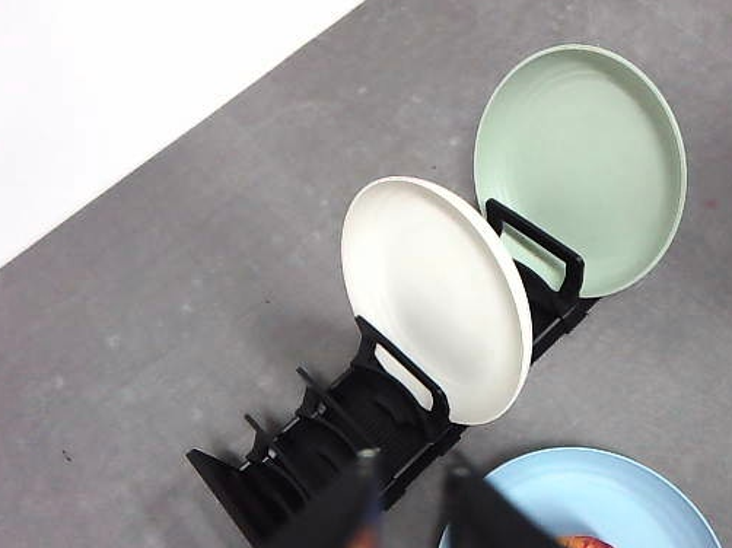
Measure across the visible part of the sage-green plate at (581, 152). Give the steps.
Physical size ≈ 19.4 cm
Edge pixels: (497, 86), (673, 235)
Size in the image = sqrt((673 - 497)^2 + (235 - 86)^2) = 231 px
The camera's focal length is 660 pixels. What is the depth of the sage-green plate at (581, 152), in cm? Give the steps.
Distance from the camera = focal length * physical size / size in the image = 660 * 19.4 / 231 = 55.4 cm
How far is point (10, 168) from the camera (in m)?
0.706
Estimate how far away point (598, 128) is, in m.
0.531
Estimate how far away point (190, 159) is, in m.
0.794
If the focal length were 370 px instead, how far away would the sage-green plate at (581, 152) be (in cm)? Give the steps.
Distance from the camera = focal length * physical size / size in the image = 370 * 19.4 / 231 = 31.1 cm
